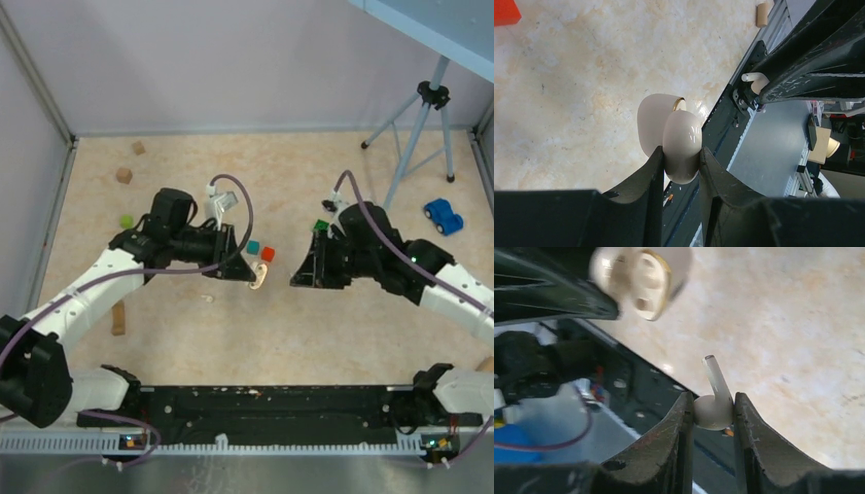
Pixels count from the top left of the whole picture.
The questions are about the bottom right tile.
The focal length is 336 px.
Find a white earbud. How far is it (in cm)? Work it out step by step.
Pixel: (712, 410)
Edges: (713, 355), (713, 430)
Apparent size = 430 − 355 = 75 px
Actual size ≈ 3.2 cm
Depth = focal length × actual size ÷ apparent size = 336 × 3.2 ÷ 75 = 14.3 cm
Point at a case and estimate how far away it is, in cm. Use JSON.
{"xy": [643, 281], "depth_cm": 17.8}
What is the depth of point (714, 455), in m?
0.41
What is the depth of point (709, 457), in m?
0.41
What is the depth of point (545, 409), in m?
0.68
